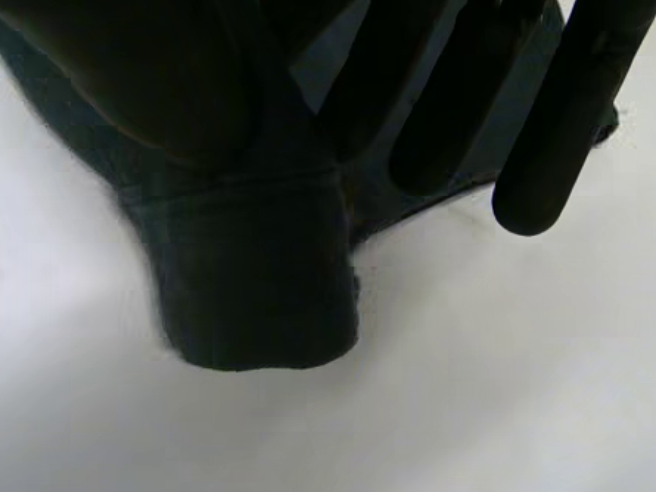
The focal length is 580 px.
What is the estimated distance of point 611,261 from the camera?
35.2 centimetres

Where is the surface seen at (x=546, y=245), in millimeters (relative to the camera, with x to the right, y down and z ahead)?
(128, 0, 337)

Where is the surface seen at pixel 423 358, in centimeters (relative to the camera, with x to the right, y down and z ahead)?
(4.6, 5.4, 28.1)

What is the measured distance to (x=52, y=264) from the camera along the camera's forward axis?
233 millimetres

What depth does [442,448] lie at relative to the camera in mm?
268

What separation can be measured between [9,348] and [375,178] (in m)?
0.179

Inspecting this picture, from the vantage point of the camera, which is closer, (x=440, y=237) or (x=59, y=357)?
(x=59, y=357)

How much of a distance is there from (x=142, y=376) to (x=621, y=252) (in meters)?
0.290

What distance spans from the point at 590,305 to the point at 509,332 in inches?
2.52

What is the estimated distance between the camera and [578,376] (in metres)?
0.311

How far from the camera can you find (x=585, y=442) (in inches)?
11.73

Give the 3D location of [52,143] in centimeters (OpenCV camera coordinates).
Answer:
(-11.7, -4.4, 24.8)

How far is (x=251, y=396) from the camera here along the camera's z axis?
245mm

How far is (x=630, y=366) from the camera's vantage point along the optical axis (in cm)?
32.7

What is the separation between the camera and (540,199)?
122 mm

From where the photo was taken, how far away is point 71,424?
21.8 cm

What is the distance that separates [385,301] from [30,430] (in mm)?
157

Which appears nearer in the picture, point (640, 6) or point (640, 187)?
point (640, 6)

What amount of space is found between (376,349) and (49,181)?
0.160 meters

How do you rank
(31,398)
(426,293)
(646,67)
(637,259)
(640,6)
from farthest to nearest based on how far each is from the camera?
(646,67)
(637,259)
(426,293)
(31,398)
(640,6)

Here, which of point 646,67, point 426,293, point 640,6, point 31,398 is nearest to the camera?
point 640,6

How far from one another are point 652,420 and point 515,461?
0.100 m

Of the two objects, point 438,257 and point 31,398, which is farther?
point 438,257
